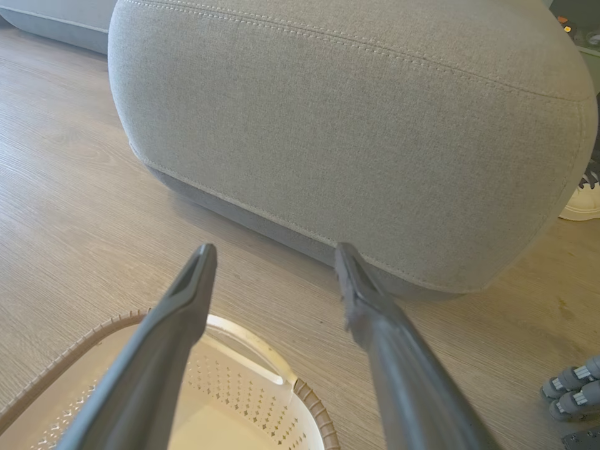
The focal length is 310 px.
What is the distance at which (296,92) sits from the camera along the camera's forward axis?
0.29 metres

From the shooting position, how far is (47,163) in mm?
608

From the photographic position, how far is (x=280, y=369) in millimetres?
237

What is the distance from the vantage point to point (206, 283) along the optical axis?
89mm

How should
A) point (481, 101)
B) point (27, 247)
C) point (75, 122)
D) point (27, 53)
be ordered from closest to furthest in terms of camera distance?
point (481, 101) < point (27, 247) < point (75, 122) < point (27, 53)

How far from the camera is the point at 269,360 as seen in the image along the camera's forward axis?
23.5cm

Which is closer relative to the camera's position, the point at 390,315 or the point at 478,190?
the point at 390,315

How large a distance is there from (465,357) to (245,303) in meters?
0.32

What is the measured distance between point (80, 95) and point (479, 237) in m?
1.02

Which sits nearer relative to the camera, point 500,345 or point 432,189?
point 432,189

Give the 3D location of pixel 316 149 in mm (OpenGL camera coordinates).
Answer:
(16, 76, -312)

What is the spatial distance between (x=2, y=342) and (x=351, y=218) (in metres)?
0.47

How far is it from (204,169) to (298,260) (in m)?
0.21

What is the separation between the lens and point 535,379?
0.43 metres

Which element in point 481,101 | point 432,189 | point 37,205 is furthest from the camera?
point 37,205

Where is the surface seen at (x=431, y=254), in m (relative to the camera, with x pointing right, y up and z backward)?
(0.138, -0.030, -0.331)

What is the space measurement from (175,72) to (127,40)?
3.14 inches

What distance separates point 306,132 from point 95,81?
0.92 metres

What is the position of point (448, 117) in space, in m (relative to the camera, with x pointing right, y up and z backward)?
(0.119, 0.087, -0.251)

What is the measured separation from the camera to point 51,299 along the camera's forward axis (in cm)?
41.6

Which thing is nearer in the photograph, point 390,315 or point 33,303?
point 390,315

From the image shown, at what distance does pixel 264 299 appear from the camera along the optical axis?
0.46 m

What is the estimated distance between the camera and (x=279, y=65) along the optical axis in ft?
0.93
